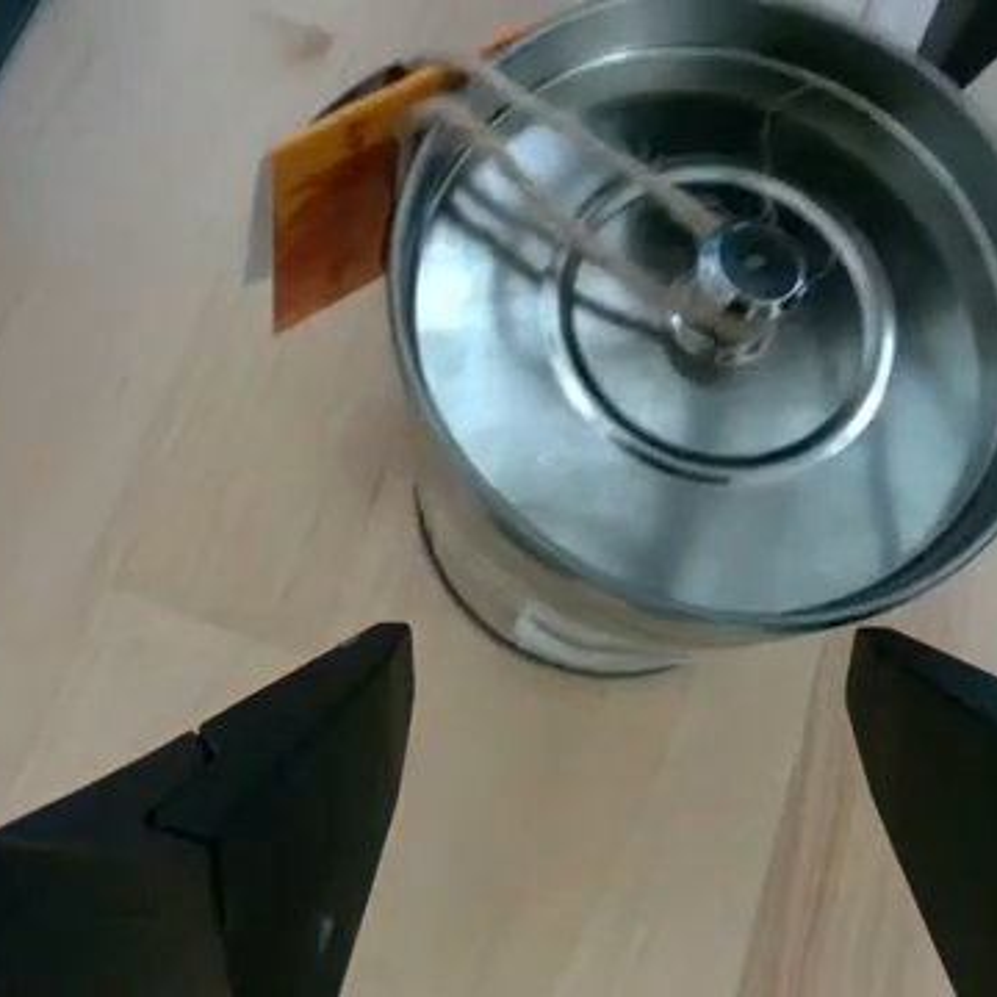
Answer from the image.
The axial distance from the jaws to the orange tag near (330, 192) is 2.6 cm.
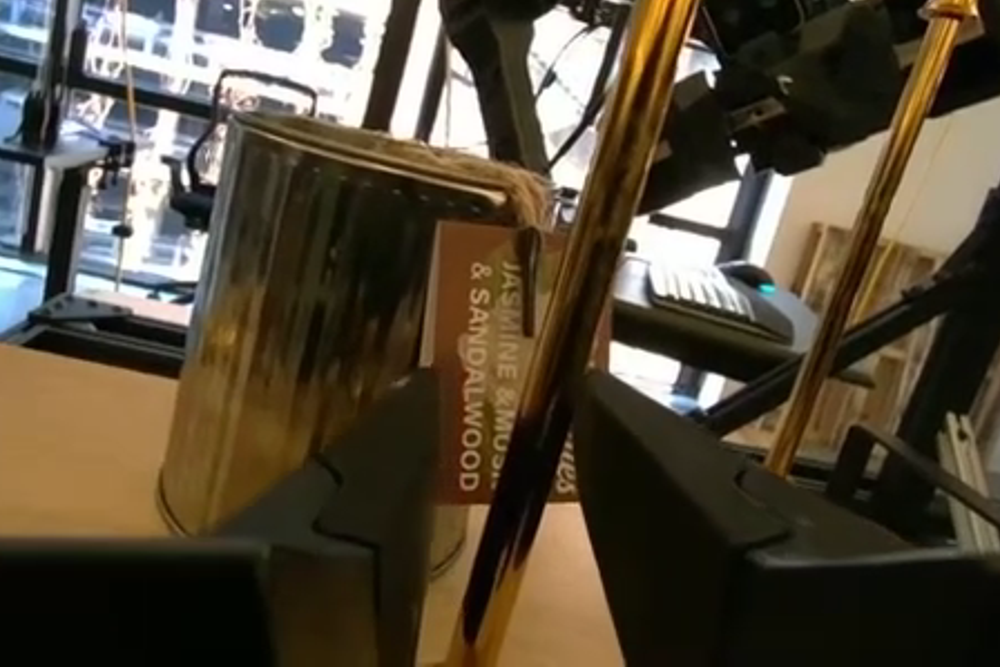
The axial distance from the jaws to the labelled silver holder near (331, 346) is 2.5 cm.
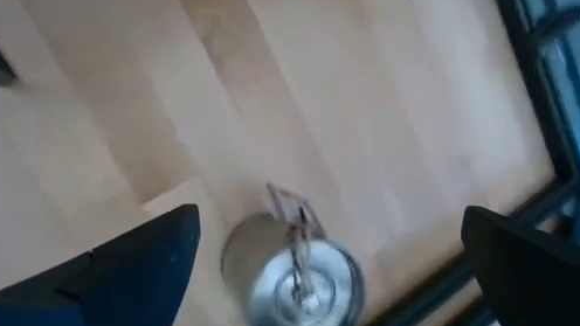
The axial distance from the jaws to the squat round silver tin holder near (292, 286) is 8.5 cm.
